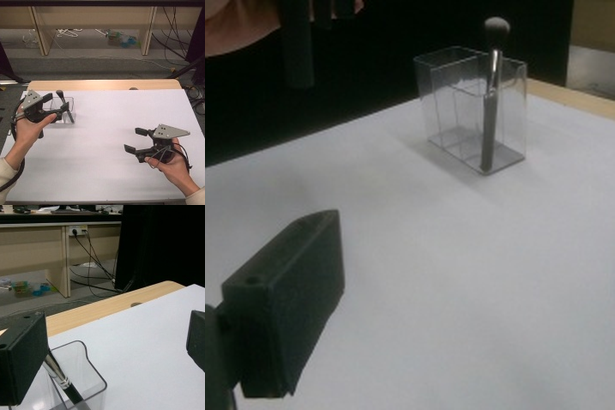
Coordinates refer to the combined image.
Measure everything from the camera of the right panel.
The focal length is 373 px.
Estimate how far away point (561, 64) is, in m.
1.291
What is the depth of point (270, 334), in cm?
6.5
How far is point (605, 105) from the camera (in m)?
0.543
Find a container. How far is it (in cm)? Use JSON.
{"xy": [462, 110], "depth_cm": 36.3}
